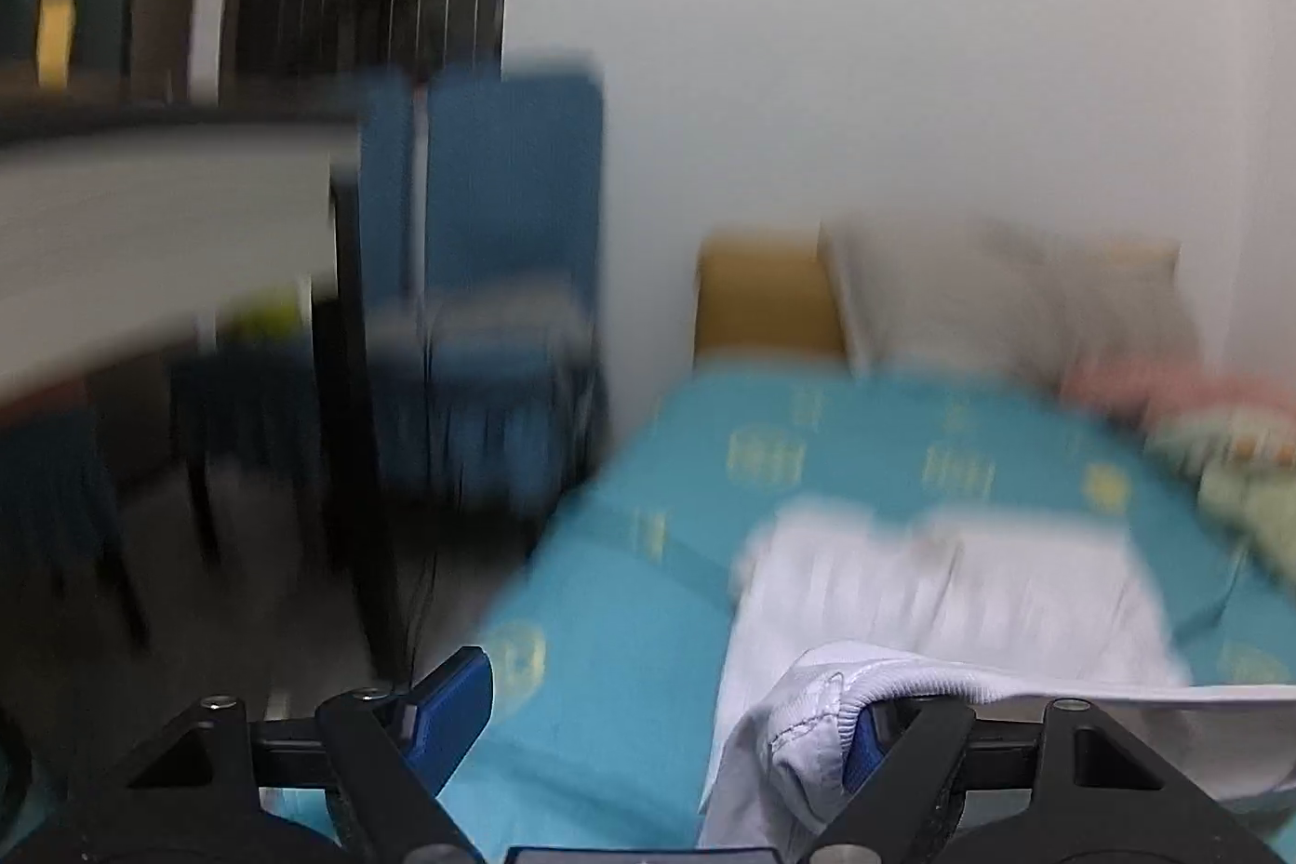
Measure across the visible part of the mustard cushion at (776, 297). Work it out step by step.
Physical size: about 23.8 cm
Endpoints: (696, 298), (838, 297)
Apparent size = sqrt((838 - 696)^2 + (298 - 297)^2) = 142 px
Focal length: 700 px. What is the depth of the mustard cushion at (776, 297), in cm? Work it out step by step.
Distance = focal length * physical size / apparent size = 700 * 23.8 / 142 = 117.3 cm
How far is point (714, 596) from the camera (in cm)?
44.6
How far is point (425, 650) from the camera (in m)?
1.02
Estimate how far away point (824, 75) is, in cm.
106.2
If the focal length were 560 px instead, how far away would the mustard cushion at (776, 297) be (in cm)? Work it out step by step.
Distance = focal length * physical size / apparent size = 560 * 23.8 / 142 = 93.9 cm
